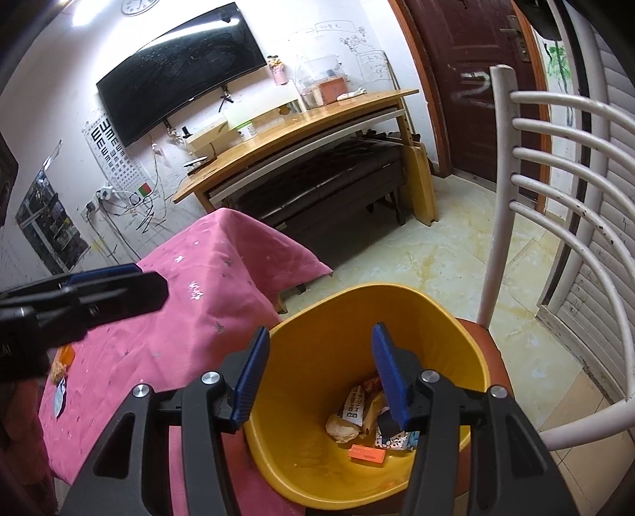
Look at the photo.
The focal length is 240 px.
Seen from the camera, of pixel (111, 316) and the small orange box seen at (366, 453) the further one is the small orange box seen at (366, 453).
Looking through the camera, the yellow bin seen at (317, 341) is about 30 centimetres away.
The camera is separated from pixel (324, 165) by 110 centimetres.
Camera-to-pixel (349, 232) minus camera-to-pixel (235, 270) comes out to 121 centimetres.
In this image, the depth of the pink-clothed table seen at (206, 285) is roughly 21 centimetres.
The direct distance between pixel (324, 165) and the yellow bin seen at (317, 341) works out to 100 centimetres.
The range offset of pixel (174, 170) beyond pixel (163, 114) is 26 centimetres.
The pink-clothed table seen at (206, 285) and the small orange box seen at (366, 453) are 34 centimetres apart.
